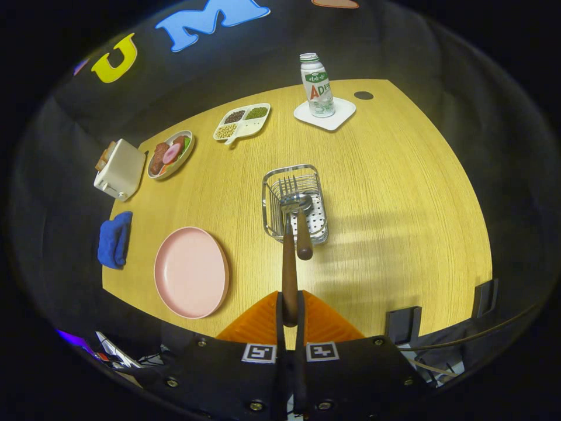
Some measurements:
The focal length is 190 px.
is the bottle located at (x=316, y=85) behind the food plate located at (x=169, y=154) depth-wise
no
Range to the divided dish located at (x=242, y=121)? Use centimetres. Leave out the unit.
48.8
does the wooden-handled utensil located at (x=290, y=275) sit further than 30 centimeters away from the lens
no
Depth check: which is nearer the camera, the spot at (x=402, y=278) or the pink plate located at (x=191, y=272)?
spot at (x=402, y=278)
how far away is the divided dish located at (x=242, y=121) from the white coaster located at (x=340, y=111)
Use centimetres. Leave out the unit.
27.1
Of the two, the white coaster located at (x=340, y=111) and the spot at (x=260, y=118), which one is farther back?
spot at (x=260, y=118)
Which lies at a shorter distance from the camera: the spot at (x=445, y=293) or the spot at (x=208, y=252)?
spot at (x=445, y=293)
